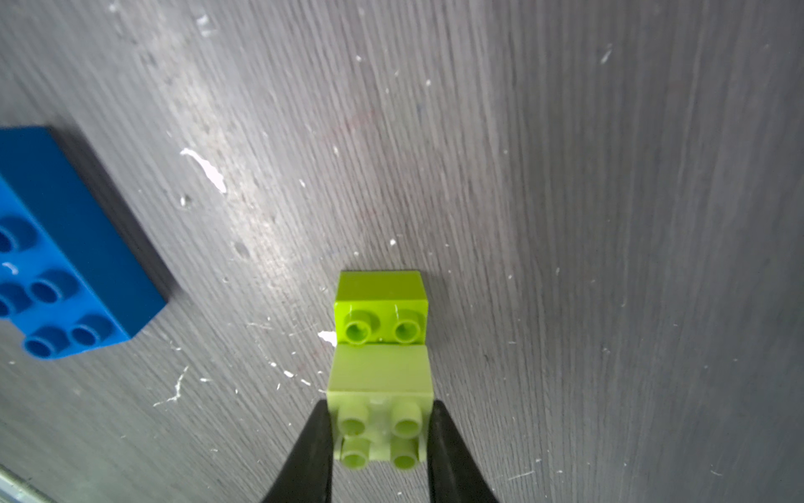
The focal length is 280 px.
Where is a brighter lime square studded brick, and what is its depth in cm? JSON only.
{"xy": [381, 299], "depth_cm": 9.5}
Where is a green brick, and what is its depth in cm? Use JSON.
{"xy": [381, 395], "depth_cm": 8.2}
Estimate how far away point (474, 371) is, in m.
0.14
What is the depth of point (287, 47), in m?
0.08
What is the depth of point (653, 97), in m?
0.09
